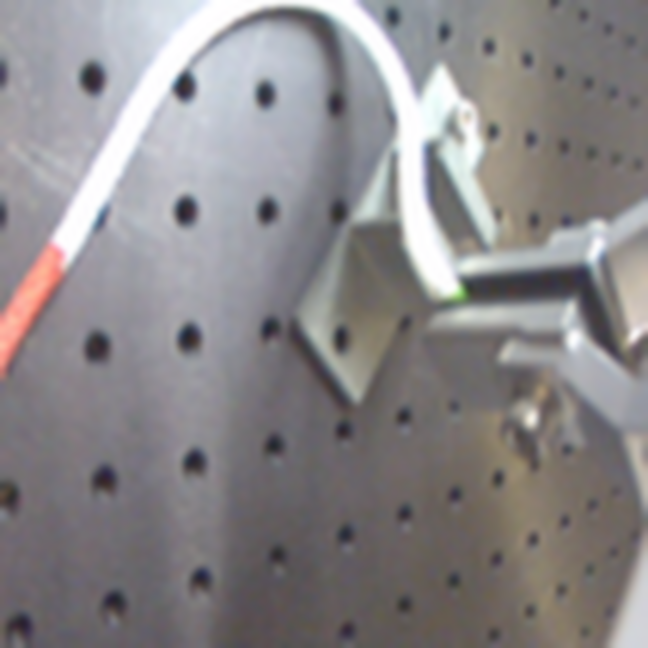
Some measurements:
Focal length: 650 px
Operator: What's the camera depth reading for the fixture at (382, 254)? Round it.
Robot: around 18 cm
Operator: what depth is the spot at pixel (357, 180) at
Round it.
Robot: around 19 cm
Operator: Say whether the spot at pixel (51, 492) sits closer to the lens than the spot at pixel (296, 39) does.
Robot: yes
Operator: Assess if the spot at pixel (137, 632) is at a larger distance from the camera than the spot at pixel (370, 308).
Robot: no
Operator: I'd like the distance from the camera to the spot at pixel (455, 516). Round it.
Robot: around 22 cm
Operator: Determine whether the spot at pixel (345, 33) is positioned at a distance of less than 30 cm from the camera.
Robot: yes
